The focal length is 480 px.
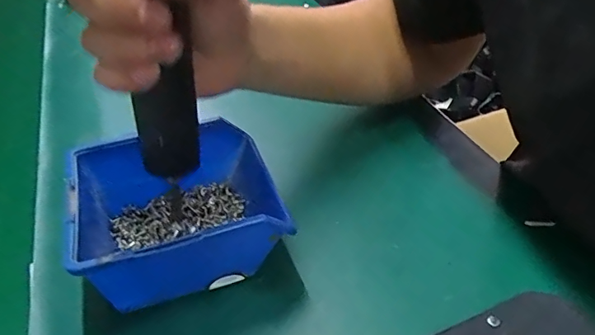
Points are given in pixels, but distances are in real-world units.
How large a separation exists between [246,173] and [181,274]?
102mm

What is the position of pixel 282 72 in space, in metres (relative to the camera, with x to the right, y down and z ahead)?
(-0.010, -0.065, 0.331)

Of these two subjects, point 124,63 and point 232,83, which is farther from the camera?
point 232,83

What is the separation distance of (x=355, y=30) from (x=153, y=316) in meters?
0.25

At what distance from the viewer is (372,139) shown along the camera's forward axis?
16.59 inches

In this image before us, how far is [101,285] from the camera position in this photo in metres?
0.26

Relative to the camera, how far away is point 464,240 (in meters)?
0.34

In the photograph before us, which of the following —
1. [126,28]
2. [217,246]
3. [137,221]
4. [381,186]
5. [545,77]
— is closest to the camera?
[126,28]

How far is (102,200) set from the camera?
0.33 meters

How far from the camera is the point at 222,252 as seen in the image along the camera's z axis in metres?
0.27

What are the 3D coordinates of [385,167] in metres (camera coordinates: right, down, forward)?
(0.075, 0.000, 0.413)

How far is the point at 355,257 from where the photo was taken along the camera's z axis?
34.8cm

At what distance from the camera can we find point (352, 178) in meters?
0.41

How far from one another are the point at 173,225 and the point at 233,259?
0.07 metres

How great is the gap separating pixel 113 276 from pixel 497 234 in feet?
0.82

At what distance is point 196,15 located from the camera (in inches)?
9.23

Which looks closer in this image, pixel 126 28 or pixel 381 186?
pixel 126 28

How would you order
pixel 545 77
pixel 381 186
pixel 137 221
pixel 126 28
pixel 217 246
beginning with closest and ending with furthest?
1. pixel 126 28
2. pixel 545 77
3. pixel 217 246
4. pixel 137 221
5. pixel 381 186

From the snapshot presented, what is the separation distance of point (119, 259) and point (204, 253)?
45 mm

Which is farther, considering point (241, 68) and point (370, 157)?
point (370, 157)

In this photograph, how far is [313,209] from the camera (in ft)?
1.25

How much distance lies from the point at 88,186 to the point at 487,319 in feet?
0.85

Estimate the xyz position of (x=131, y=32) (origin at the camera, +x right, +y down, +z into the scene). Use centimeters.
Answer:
(-7.5, -6.1, 21.8)
